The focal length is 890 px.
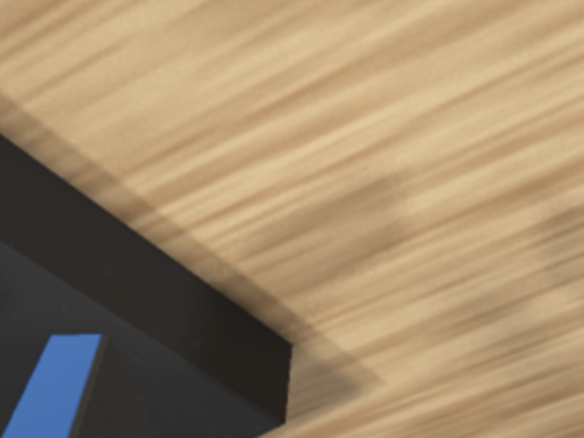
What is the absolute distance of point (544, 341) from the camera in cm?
21.8

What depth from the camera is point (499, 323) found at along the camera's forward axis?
0.214 meters

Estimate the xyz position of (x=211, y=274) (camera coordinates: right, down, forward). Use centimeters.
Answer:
(-1.8, 1.3, 20.8)

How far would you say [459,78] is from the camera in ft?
0.544

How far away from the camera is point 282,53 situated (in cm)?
16.6

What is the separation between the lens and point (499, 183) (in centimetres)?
18.3

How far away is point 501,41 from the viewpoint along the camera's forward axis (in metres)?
0.159

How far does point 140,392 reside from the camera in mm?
199

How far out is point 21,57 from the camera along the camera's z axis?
0.561 ft

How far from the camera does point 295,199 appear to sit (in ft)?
0.624
